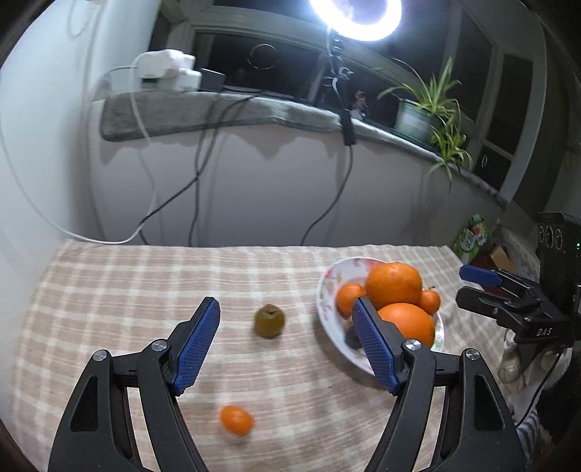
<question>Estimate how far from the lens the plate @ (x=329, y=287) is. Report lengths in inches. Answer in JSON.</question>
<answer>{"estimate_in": 9.8}</answer>
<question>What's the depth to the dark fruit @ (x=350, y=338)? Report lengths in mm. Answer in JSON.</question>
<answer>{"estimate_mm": 194}</answer>
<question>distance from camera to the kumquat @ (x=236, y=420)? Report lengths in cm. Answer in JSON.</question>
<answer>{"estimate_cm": 12.4}</answer>
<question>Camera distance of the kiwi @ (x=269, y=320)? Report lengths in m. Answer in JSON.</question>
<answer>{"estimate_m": 0.201}</answer>
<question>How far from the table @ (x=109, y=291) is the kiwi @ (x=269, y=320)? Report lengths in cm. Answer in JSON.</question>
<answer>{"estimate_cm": 18.9}</answer>
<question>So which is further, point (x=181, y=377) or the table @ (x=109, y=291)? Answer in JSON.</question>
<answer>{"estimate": "table @ (x=109, y=291)"}</answer>
